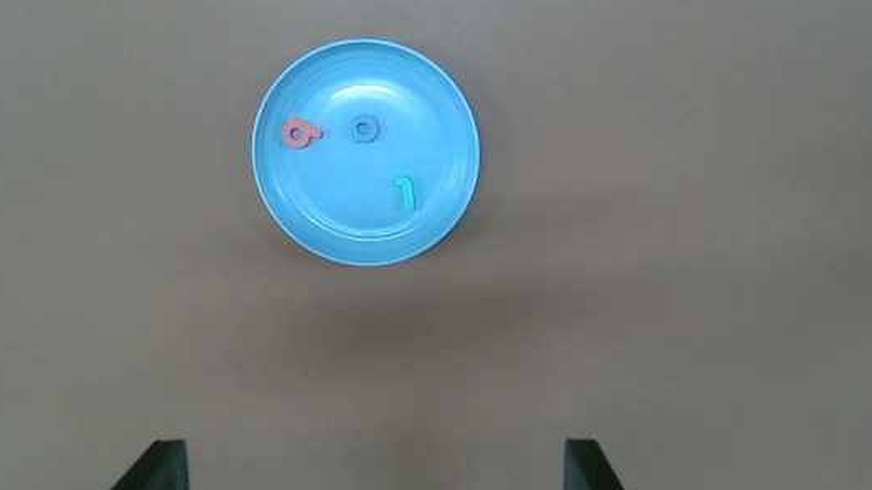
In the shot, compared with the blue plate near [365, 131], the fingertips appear lower.
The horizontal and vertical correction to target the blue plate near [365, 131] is 3.8 centimeters to the left and 9.8 centimeters up.
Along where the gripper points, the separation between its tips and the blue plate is 41.4 centimeters.
